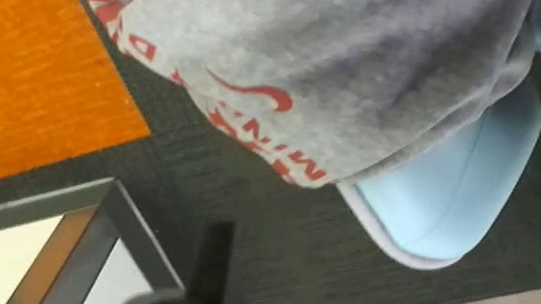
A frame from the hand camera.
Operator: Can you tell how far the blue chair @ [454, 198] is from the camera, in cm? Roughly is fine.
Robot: 46 centimetres
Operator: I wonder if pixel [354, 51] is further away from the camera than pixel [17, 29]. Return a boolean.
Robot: false
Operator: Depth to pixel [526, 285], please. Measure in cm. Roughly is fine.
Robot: 157 centimetres
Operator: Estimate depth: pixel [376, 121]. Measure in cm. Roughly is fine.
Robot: 35 centimetres
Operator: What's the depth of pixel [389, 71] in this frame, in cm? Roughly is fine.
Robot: 35 centimetres
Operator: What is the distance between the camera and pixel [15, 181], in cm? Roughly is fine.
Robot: 159 centimetres
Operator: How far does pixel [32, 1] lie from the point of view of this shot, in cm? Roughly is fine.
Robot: 136 centimetres
